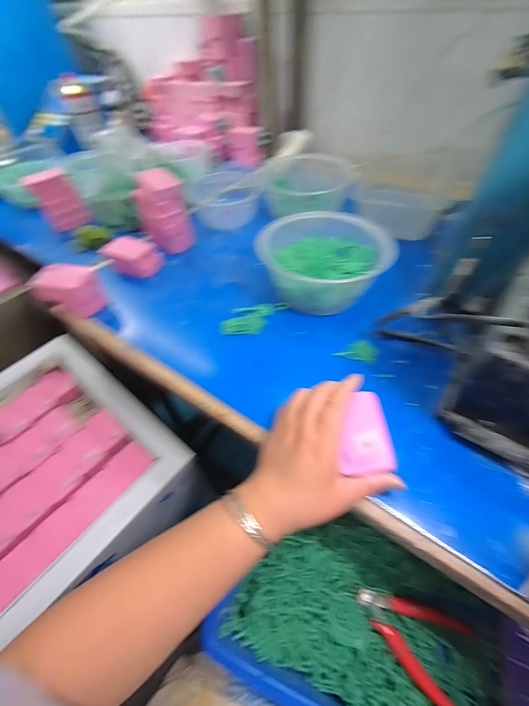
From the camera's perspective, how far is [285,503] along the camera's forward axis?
0.792 ft

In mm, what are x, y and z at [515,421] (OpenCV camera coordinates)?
(217, 60, 259)

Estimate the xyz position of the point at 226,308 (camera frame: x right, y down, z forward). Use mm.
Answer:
(-54, -62, 421)

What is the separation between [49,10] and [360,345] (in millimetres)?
1175

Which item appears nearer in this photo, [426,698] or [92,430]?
[426,698]

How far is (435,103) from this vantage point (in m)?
0.581

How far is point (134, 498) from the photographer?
0.416 meters

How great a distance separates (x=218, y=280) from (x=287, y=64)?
565 mm

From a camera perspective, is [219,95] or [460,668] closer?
[460,668]

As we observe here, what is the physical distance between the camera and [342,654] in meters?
0.294

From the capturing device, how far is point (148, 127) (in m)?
0.885

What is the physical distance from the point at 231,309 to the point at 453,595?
41.5 cm

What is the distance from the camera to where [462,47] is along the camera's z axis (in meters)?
0.520

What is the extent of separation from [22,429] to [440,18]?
1.016 metres

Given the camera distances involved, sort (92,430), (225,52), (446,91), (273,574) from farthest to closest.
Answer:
(225,52) → (446,91) → (92,430) → (273,574)

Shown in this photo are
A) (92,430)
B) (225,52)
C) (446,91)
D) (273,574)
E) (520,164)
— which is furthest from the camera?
(225,52)

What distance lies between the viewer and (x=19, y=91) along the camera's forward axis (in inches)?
31.48

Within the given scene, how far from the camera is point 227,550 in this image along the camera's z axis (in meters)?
0.235

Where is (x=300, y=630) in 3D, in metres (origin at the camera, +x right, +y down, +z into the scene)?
(0.036, 0.278, 0.300)

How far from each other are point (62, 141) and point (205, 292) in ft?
2.318

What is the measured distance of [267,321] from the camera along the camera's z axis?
1.328ft

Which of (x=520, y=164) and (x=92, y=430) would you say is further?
(x=92, y=430)

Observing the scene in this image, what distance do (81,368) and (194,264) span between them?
0.303 meters
